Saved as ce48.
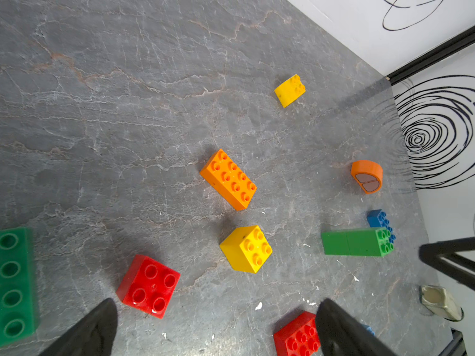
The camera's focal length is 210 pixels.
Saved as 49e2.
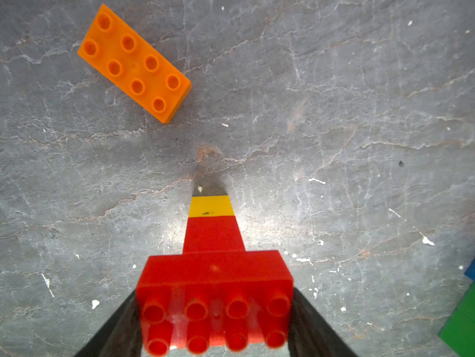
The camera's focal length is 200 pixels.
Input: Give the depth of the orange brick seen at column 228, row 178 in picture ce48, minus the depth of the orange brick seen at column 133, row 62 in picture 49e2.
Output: 10.4 centimeters
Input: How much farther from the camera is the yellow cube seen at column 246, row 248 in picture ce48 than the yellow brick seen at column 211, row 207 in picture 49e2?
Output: 4.9 centimeters
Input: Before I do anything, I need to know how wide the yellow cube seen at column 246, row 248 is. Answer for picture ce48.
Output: about 4.6 centimeters
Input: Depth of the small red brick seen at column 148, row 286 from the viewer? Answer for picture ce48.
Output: about 14.8 centimeters
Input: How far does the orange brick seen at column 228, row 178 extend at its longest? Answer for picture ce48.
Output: about 6.4 centimeters
